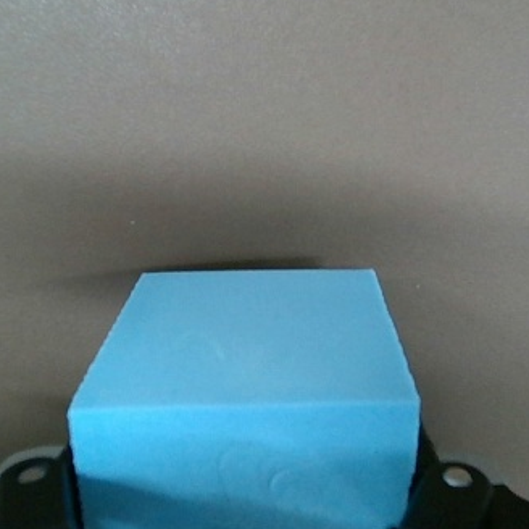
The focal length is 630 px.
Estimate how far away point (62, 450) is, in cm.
12.2
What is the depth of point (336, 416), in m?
0.113
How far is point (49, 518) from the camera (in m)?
0.096
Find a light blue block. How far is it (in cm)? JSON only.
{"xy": [245, 410], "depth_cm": 11.2}
